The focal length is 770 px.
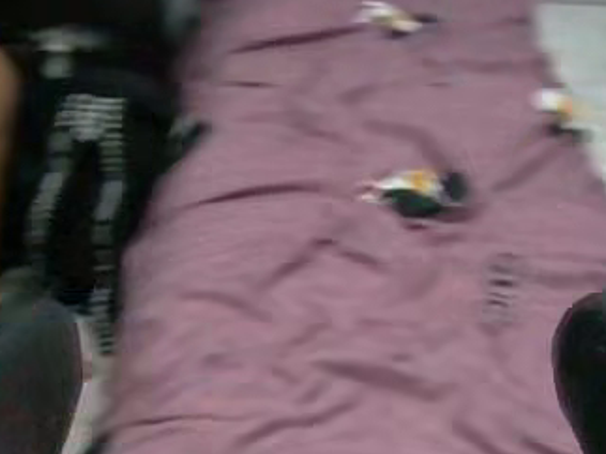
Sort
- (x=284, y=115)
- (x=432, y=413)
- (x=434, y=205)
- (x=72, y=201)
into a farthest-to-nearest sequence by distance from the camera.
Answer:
(x=72, y=201), (x=284, y=115), (x=434, y=205), (x=432, y=413)

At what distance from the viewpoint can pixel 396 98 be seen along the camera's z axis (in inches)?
36.08

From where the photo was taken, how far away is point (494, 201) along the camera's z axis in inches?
28.99

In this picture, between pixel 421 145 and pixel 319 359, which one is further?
pixel 421 145

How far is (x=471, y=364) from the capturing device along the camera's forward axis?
0.549 metres

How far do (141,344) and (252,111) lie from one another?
382 millimetres

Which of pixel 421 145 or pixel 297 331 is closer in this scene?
pixel 297 331

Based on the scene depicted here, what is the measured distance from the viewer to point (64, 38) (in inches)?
41.47

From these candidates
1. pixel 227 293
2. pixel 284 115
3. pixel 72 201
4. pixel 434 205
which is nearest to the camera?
pixel 227 293

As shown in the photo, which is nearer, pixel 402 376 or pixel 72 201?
pixel 402 376

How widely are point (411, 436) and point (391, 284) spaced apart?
17.1cm

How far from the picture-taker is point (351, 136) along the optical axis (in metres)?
0.832

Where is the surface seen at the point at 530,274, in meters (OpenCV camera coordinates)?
(0.189, 0.041, 0.641)

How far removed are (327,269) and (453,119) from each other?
32.5cm

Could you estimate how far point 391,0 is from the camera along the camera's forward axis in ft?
3.750

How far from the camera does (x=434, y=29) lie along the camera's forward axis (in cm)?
111.1

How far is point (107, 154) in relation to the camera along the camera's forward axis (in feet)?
3.479

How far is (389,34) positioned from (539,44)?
0.851ft

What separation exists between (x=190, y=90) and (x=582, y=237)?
491 millimetres

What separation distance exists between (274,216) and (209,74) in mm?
327

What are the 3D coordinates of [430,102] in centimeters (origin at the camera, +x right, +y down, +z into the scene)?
(14.8, -14.3, 91.1)

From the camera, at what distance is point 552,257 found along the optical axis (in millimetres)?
662

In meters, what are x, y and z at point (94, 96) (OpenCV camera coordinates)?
(-0.282, -0.174, 1.039)
